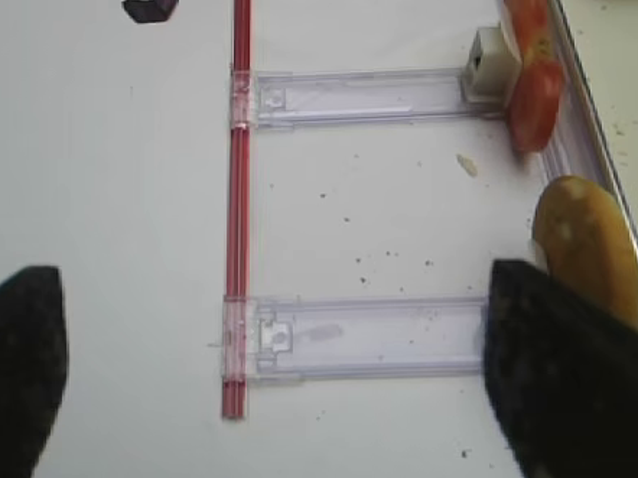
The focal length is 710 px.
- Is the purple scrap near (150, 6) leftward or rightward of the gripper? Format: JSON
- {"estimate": "left"}
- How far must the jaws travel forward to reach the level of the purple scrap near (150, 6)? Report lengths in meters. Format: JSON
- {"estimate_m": 0.357}
